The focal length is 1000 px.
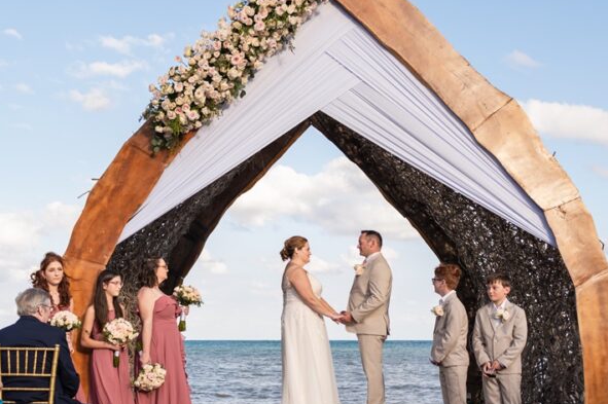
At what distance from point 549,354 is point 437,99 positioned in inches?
102

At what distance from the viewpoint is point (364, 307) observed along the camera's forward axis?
26.2 feet

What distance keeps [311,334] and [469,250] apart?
8.40 feet

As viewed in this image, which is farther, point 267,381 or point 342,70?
point 267,381

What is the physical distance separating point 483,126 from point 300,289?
1845mm

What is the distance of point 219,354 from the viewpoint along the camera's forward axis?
144 feet

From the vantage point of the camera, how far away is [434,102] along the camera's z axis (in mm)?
7685

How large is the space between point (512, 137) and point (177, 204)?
2580 millimetres

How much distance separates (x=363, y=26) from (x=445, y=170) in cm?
127

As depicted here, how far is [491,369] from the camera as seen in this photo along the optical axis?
24.0 ft

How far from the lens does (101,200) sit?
293 inches

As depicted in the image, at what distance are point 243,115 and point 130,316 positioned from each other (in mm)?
2590

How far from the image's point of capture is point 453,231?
32.4 feet

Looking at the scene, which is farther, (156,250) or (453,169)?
(156,250)

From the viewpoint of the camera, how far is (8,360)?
5.96 meters

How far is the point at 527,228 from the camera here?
7719 millimetres

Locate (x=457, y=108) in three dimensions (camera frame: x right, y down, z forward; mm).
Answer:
(1145, -703, 7585)

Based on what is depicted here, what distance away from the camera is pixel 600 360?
24.3 ft

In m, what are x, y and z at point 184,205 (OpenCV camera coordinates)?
(-1.11, 0.03, 9.28)

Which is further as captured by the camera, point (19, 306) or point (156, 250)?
point (156, 250)

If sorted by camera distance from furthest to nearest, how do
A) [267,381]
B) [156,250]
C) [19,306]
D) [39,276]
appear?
[267,381] → [156,250] → [39,276] → [19,306]

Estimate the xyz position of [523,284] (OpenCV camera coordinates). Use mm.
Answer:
(1931, 725, 9041)

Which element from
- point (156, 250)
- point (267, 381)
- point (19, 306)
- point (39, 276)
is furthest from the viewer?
point (267, 381)
